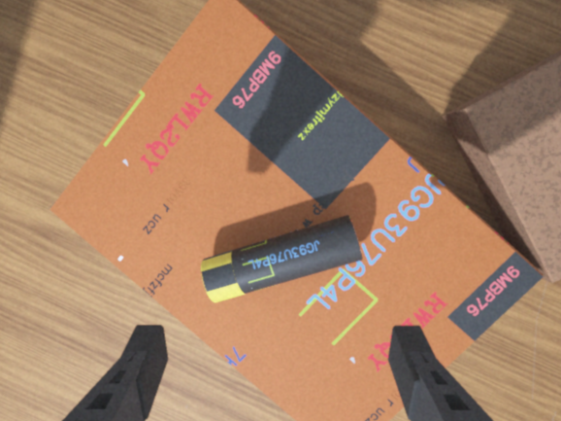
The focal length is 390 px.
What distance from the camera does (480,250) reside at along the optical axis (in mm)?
182

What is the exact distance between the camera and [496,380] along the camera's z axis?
0.221 meters

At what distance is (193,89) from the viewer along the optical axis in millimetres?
182

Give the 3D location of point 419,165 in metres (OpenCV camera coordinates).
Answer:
(0.063, -0.020, 0.179)

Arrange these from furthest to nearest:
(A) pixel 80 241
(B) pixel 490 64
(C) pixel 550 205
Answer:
(A) pixel 80 241 → (B) pixel 490 64 → (C) pixel 550 205

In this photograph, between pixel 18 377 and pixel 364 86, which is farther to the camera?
pixel 18 377

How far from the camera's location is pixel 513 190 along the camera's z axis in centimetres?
17.7

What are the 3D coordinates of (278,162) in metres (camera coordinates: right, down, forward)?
(-0.001, -0.022, 0.184)

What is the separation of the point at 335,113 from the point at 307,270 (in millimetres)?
72

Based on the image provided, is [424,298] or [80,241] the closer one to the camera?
[424,298]

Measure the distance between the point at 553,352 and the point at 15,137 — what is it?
324 mm

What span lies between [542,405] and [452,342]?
3.38 inches

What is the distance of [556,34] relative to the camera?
0.196m

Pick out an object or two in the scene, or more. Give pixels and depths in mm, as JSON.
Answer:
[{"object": "battery", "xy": [280, 259], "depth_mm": 168}, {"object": "book", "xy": [271, 172], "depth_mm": 184}]

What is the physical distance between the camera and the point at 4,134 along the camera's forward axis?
22.3 cm

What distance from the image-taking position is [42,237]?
0.229m

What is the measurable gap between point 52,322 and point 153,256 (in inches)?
3.83

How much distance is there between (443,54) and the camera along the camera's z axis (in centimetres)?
20.1
